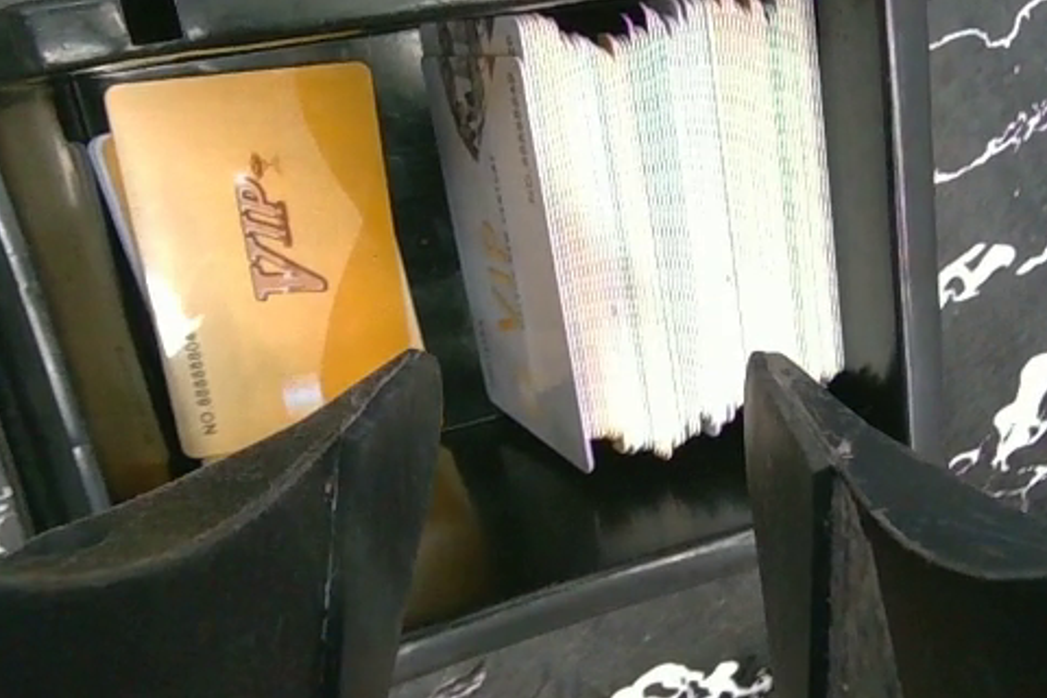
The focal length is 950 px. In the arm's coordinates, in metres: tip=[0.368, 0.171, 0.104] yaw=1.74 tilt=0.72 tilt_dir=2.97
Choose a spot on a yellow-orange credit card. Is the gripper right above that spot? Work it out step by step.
Yellow-orange credit card: pixel (245, 160)
Going straight down, the gripper lands at: (533, 306)
Gap right in the image ≈ -0.055 m
Gap up in the image ≈ 0.028 m
Image right, in the arm's axes = (cos(yaw), sin(yaw)) = (cos(1.74), sin(1.74)) = (-0.168, 0.986)
Image up, in the arm's axes = (-sin(yaw), cos(yaw)) = (-0.986, -0.168)
Move = gap right × image right + gap up × image up = -0.055 × (-0.168, 0.986) + 0.028 × (-0.986, -0.168) = (-0.018, -0.059) m
Goal = tip + move = (0.368, 0.171) + (-0.018, -0.059) = (0.350, 0.112) m
Length of the move = √((-0.018)² + (-0.059)²) = 0.062 m
Lined up (within 0.02 m)? 0.062 ≥ 0.02, so no
